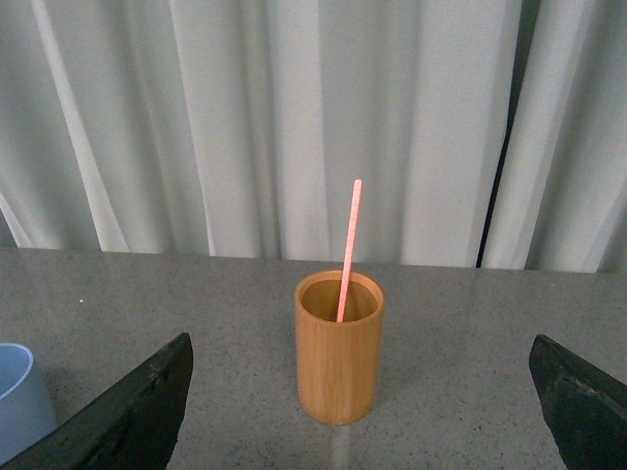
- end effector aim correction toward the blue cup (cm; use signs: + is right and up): (-24.6, -20.4)
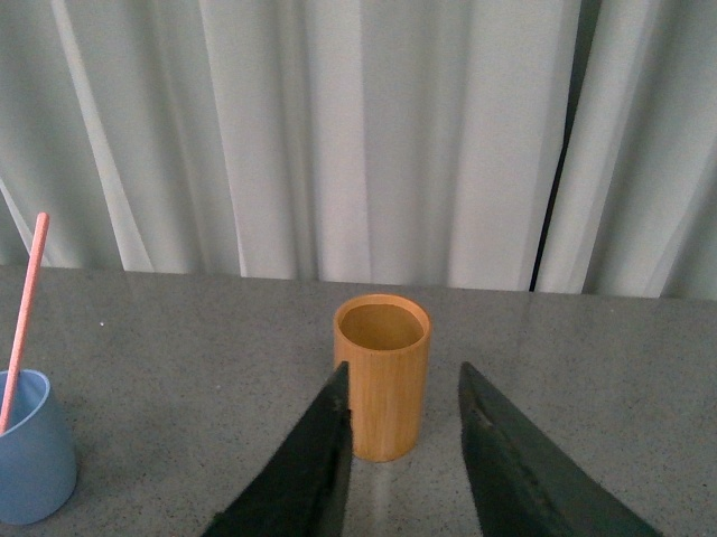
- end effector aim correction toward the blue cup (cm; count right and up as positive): (-25.0, -22.1)
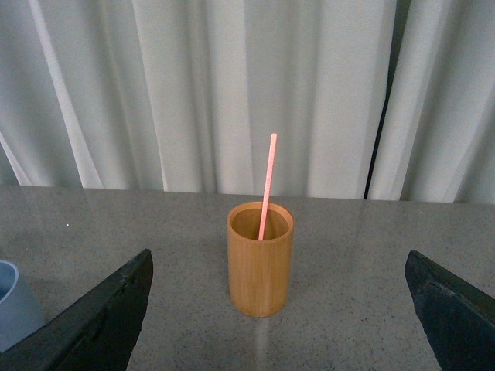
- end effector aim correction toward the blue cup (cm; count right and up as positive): (-25.0, -20.9)
